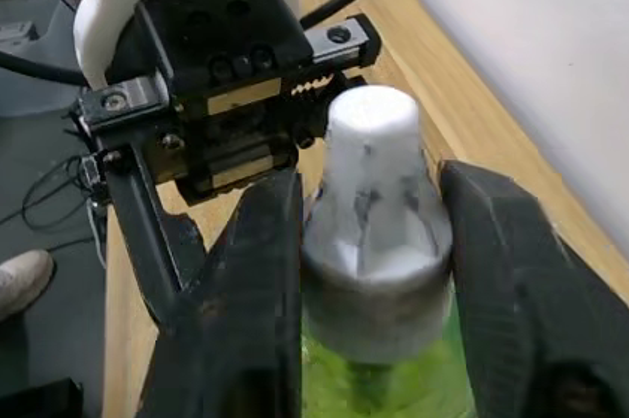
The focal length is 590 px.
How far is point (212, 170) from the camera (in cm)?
15.2
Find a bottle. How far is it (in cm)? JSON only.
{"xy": [387, 394], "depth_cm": 10.1}
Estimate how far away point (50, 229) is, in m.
1.191
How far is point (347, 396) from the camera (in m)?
0.102
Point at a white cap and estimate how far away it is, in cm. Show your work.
Location: (377, 241)
Opposite edges: (377, 87), (377, 362)
Size in the image = 362 - 87 = 275 px
True size: about 4.4 cm
Depth = focal length * true size / size in the image = 590 * 4.4 / 275 = 9.4 cm
